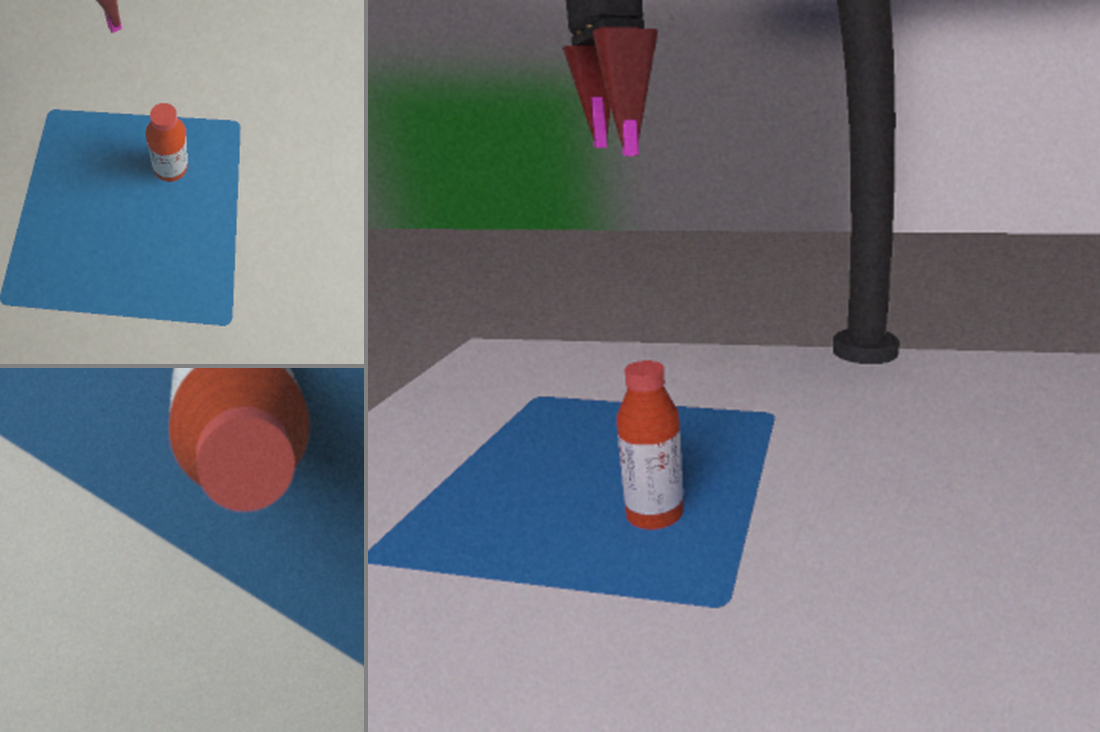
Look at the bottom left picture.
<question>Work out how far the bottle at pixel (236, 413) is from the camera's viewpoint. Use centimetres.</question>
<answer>Roughly 27.9 cm</answer>
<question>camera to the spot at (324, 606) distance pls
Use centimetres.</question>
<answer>Roughly 44.6 cm</answer>
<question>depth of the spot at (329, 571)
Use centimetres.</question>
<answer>Roughly 43.8 cm</answer>
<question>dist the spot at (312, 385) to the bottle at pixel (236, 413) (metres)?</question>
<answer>Roughly 0.134 m</answer>
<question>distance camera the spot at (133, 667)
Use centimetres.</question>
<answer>Roughly 46.1 cm</answer>
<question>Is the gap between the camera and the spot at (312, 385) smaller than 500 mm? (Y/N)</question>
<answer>Y</answer>
